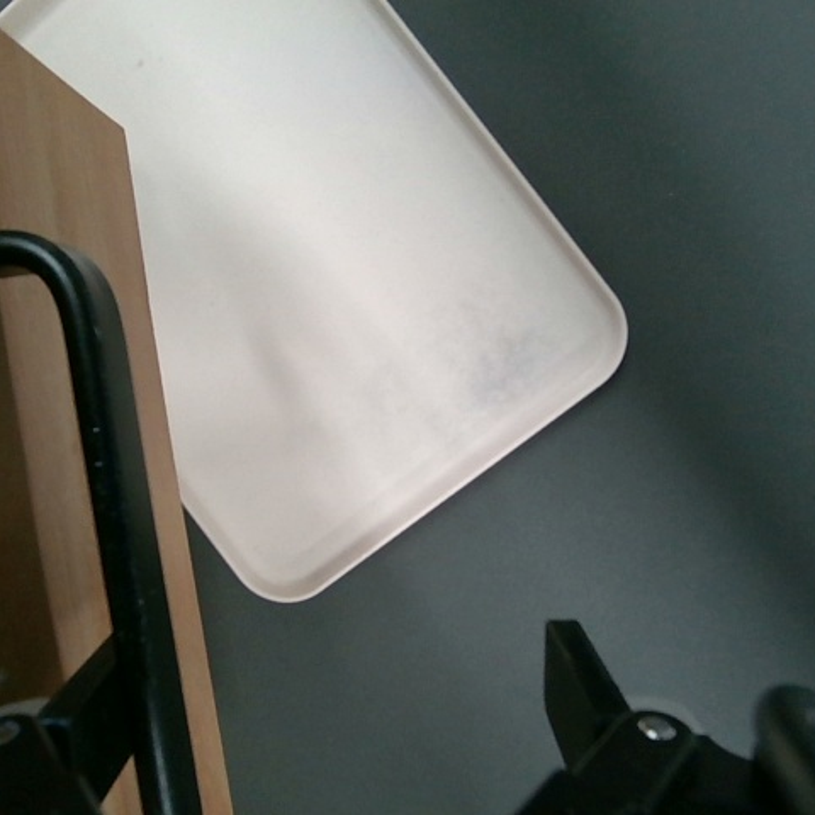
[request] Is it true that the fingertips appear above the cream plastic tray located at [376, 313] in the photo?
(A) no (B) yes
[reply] (A)
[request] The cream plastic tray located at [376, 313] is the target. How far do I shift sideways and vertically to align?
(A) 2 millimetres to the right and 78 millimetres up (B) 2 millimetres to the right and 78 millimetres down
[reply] (A)
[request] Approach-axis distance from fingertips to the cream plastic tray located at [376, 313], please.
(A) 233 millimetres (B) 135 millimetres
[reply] (A)
